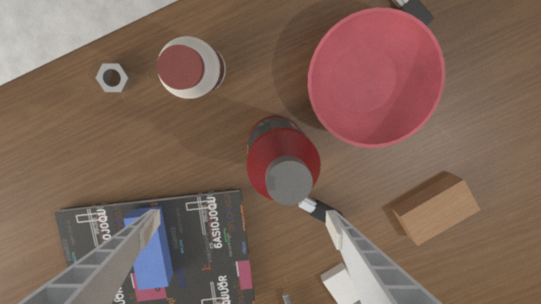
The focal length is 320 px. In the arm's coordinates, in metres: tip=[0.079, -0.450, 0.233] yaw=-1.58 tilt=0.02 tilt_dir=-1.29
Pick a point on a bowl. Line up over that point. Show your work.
Bowl: pixel (376, 77)
Going straight down, the gripper lands at: (247, 150)
Error right in the picture ≈ 0.125 m
Error up in the picture ≈ 0.073 m
Picture right, in the arm's axes = (cos(yaw), sin(yaw)) = (cos(-1.58), sin(-1.58)) = (-0.009, -1.000)
Picture up, in the arm's axes = (-sin(yaw), cos(yaw)) = (1.000, -0.009)
Move = error right · picture right + error up · picture up = 0.125 · (-0.009, -1.000) + 0.073 · (1.000, -0.009) = (0.072, -0.126) m
Goal = tip + move = (0.079, -0.450) + (0.072, -0.126) = (0.151, -0.576) m
Length of the move = √(0.072² + (-0.126)²) = 0.145 m
Lined up to begin with (within 0.02 m)? 0.145 ≥ 0.02, so no
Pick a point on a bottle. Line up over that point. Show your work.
Bottle: pixel (281, 160)
Going straight down, the gripper lands at: (247, 150)
Error right in the picture ≈ 0.024 m
Error up in the picture ≈ 0.021 m (measured in the arm's xy plane; from this camera angle, the point appears below the landing spot)
Picture right, in the arm's axes = (cos(yaw), sin(yaw)) = (cos(-1.58), sin(-1.58)) = (-0.009, -1.000)
Picture up, in the arm's axes = (-sin(yaw), cos(yaw)) = (1.000, -0.009)
Move = error right · picture right + error up · picture up = 0.024 · (-0.009, -1.000) + 0.021 · (1.000, -0.009) = (0.021, -0.024) m
Goal = tip + move = (0.079, -0.450) + (0.021, -0.024) = (0.100, -0.474) m
Length of the move = √(0.021² + (-0.024)²) = 0.032 m
Lined up to begin with (within 0.02 m)? 0.032 ≥ 0.02, so no
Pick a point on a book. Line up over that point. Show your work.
Book: pixel (191, 243)
Going straight down, the gripper lands at: (247, 150)
Error right in the picture ≈ -0.057 m
Error up in the picture ≈ -0.097 m
Picture right, in the arm's axes = (cos(yaw), sin(yaw)) = (cos(-1.58), sin(-1.58)) = (-0.009, -1.000)
Picture up, in the arm's axes = (-sin(yaw), cos(yaw)) = (1.000, -0.009)
Move = error right · picture right + error up · picture up = -0.057 · (-0.009, -1.000) + (-0.097) · (1.000, -0.009) = (-0.096, 0.058) m
Goal = tip + move = (0.079, -0.450) + (-0.096, 0.058) = (-0.017, -0.392) m
Length of the move = √((-0.096)² + 0.058²) = 0.112 m
Lined up to begin with (within 0.02 m)? 0.112 ≥ 0.02, so no
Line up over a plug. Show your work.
Plug: pixel (316, 208)
Going straight down, the gripper lands at: (247, 150)
Error right in the picture ≈ 0.071 m
Error up in the picture ≈ -0.057 m
Picture right, in the arm's axes = (cos(yaw), sin(yaw)) = (cos(-1.58), sin(-1.58)) = (-0.009, -1.000)
Picture up, in the arm's axes = (-sin(yaw), cos(yaw)) = (1.000, -0.009)
Move = error right · picture right + error up · picture up = 0.071 · (-0.009, -1.000) + (-0.057) · (1.000, -0.009) = (-0.058, -0.070) m
Goal = tip + move = (0.079, -0.450) + (-0.058, -0.070) = (0.021, -0.520) m
Length of the move = √((-0.058)² + (-0.070)²) = 0.091 m
Lined up to begin with (within 0.02 m)? 0.091 ≥ 0.02, so no
